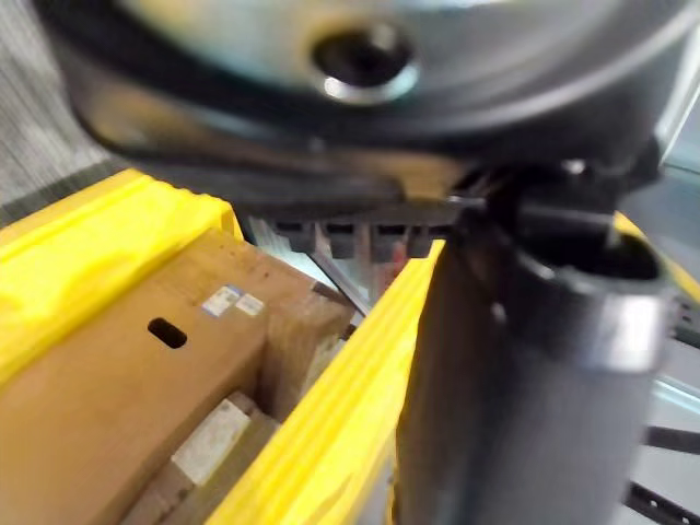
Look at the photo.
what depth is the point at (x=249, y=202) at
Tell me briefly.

6.2 cm.

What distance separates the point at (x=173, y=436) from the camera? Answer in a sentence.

It's 42.5 cm away.

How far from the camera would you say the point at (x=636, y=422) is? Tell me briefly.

4.7 cm.

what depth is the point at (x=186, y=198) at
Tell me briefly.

61.7 cm.

